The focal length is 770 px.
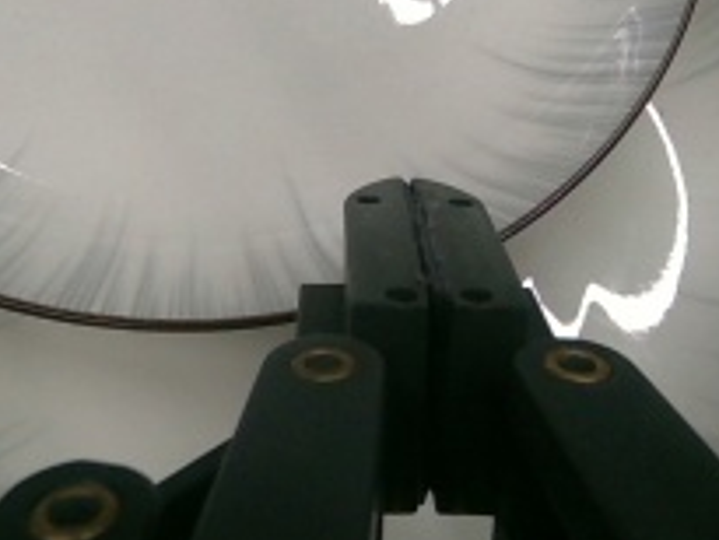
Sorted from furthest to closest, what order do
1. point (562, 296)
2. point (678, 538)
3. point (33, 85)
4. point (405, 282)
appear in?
point (33, 85), point (562, 296), point (405, 282), point (678, 538)

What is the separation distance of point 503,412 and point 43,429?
0.074 m

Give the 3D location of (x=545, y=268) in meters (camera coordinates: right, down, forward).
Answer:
(0.031, 0.000, 0.128)

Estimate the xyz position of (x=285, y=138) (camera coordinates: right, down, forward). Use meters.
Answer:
(-0.015, -0.026, 0.152)

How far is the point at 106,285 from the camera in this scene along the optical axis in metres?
0.128

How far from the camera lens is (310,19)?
0.164 meters

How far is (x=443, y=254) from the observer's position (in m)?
0.086

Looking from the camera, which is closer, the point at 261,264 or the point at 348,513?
the point at 348,513

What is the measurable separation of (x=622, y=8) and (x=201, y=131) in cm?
8.5

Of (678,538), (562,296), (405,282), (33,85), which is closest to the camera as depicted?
(678,538)

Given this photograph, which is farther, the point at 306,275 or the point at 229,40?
the point at 229,40

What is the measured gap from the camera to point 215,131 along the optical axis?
152 mm

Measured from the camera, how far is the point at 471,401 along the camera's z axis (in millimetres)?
78

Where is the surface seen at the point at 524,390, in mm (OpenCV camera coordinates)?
(15, 11, 69)

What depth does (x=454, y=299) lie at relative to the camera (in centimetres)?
7.7

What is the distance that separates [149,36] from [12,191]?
4.7cm

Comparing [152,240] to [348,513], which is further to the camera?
[152,240]

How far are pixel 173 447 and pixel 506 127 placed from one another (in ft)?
0.274

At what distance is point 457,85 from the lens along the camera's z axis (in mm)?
157

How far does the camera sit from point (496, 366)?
7.7cm

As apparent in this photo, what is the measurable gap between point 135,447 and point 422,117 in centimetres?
8.4

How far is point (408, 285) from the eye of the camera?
0.266ft
